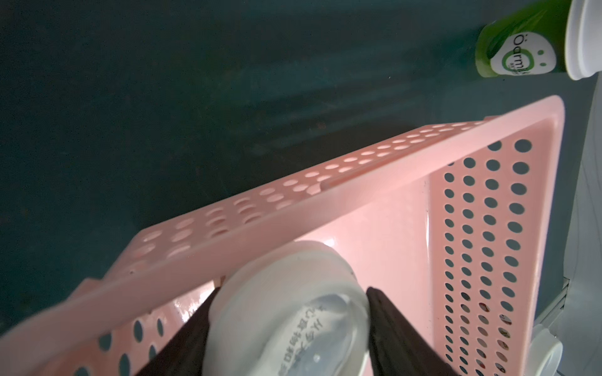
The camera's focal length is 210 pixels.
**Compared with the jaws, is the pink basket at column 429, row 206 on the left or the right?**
Right

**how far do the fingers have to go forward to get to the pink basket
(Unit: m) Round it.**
0.11 metres

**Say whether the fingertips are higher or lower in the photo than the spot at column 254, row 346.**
Higher

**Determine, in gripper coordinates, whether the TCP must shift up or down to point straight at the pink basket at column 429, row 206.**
Down

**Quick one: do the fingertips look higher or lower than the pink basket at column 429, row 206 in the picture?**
Lower

